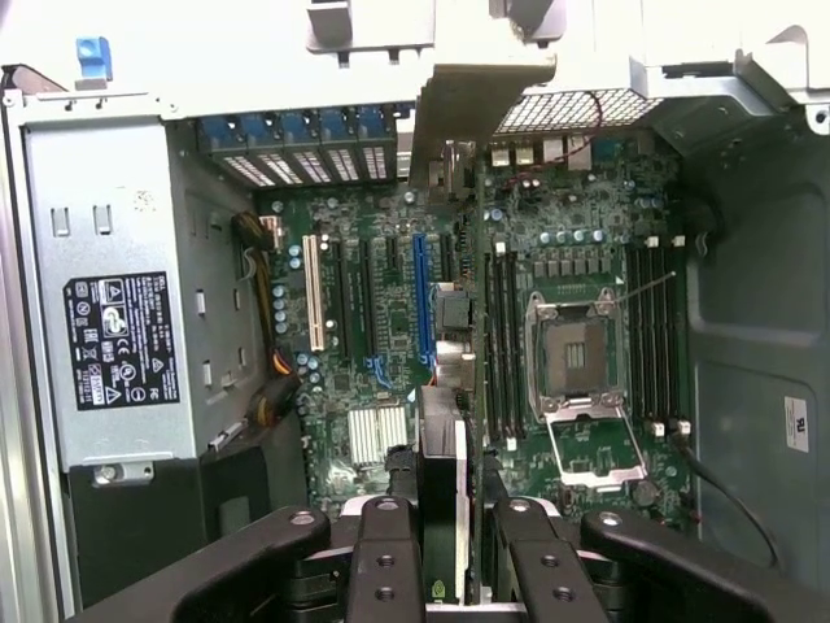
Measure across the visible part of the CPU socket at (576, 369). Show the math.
Physical span ≈ 13.7 cm
Edge pixels: (566, 303), (595, 489)
Span in the image = sqrt((595 - 566)^2 + (489 - 303)^2) = 188 px
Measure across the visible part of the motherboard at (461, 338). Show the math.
Physical span ≈ 30.7 cm
Edge pixels: (288, 345), (683, 331)
Span in the image = sqrt((683 - 288)^2 + (345 - 331)^2) = 395 px
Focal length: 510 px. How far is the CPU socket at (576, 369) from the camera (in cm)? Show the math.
Distance from the camera = focal length * physical span / span in the image = 510 * 13.7 / 188 = 37.2 cm
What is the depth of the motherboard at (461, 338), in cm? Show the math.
Distance from the camera = focal length * physical span / span in the image = 510 * 30.7 / 395 = 39.6 cm
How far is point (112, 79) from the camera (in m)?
0.249
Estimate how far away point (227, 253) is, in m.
0.320
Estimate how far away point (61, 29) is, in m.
0.390
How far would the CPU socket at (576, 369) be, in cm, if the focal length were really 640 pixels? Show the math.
Distance from the camera = focal length * physical span / span in the image = 640 * 13.7 / 188 = 46.6 cm
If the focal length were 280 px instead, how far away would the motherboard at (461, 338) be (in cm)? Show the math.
Distance from the camera = focal length * physical span / span in the image = 280 * 30.7 / 395 = 21.8 cm
